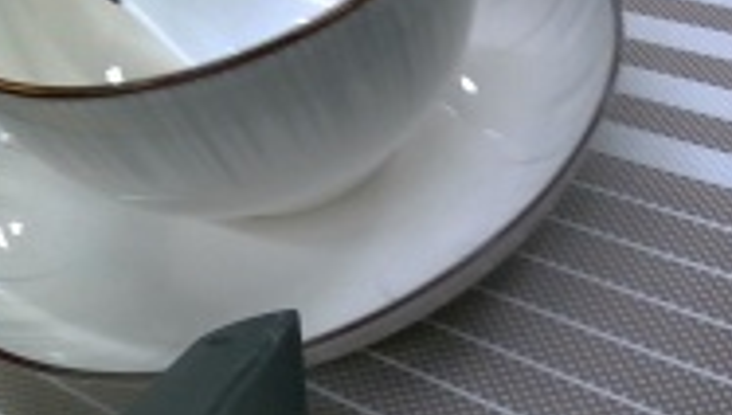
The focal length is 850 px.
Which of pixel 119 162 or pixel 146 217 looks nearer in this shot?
pixel 119 162

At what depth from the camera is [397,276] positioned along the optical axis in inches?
7.50

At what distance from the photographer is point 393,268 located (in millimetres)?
194

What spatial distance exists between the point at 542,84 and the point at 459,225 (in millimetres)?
48

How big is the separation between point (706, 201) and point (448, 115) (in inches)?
2.89

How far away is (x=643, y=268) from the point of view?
0.609 ft

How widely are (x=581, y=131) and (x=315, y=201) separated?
0.191 ft

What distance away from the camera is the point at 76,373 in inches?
6.64

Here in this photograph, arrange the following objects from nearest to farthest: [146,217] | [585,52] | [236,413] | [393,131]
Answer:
1. [236,413]
2. [393,131]
3. [585,52]
4. [146,217]

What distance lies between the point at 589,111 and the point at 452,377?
6.5cm

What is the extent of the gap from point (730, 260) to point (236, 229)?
4.71 inches

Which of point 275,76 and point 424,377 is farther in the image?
point 424,377

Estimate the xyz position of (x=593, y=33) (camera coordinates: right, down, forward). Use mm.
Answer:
(56, -43, 208)

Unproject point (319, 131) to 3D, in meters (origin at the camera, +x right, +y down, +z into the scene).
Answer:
(-0.008, -0.014, 0.164)

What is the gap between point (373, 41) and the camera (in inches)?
6.21

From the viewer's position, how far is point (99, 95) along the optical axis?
0.15m

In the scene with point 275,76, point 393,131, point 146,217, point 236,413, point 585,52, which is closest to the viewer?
point 236,413

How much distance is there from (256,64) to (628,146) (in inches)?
4.17

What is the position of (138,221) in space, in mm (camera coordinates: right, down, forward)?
(-57, 4, 233)

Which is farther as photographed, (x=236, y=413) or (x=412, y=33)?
(x=412, y=33)

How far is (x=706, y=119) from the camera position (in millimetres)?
211

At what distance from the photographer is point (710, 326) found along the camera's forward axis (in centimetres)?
17.0

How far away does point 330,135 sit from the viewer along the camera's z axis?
166 millimetres
